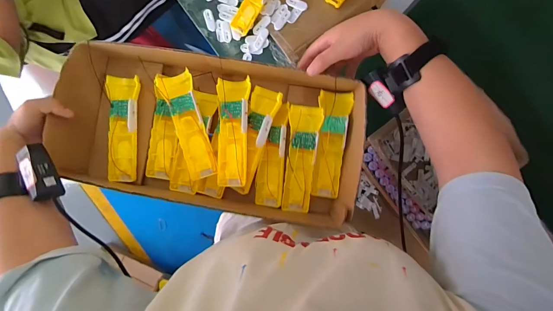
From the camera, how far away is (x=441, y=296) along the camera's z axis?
0.243m

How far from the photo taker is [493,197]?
26.2 cm

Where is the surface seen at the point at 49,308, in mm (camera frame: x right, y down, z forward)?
(-205, 138, 255)

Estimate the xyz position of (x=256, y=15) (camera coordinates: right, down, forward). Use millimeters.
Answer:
(-45, -310, 629)

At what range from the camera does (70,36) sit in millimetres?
787

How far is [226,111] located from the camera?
41.1 centimetres

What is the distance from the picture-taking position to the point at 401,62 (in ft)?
1.094

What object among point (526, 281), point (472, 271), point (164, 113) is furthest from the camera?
point (164, 113)

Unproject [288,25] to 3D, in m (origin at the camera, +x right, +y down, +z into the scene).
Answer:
(0.028, -0.290, 0.634)

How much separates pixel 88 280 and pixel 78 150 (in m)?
0.231

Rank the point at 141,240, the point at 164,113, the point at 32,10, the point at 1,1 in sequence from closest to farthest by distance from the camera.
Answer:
1. the point at 164,113
2. the point at 1,1
3. the point at 32,10
4. the point at 141,240

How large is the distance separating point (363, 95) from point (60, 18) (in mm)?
845

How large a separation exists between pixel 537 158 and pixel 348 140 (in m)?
0.673

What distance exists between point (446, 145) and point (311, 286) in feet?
0.701

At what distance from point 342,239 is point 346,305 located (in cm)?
8.7

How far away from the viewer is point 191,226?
1442 mm

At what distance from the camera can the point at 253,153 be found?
1.389ft

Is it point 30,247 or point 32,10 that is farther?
point 32,10

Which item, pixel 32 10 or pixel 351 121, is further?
pixel 32 10

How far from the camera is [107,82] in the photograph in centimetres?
43.5

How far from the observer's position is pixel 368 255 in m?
0.282

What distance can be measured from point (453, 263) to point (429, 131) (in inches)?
5.74

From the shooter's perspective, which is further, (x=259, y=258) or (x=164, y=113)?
(x=164, y=113)
